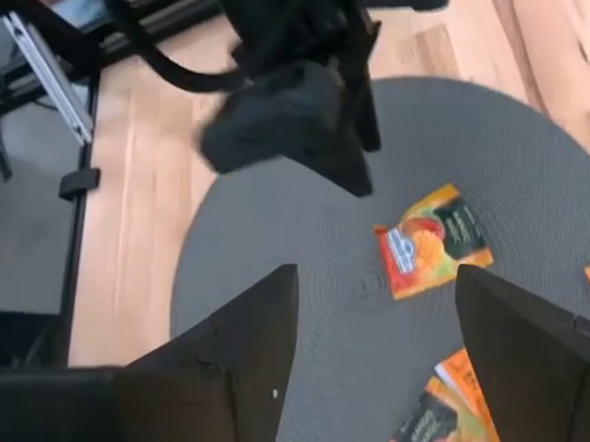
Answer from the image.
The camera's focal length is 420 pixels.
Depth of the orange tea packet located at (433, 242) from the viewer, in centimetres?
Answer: Somewhere near 31.4 centimetres.
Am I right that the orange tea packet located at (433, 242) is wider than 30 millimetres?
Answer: yes
